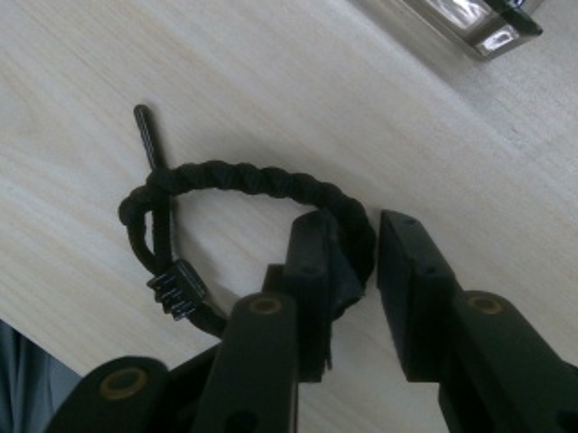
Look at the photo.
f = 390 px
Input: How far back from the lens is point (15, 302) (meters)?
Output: about 0.135 m
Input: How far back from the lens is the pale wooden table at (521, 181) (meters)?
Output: about 0.103 m
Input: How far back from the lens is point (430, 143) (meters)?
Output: about 0.104 m
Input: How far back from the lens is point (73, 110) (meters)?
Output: about 0.116 m
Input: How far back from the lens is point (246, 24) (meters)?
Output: about 0.103 m
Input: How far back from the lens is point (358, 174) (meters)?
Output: about 0.109 m
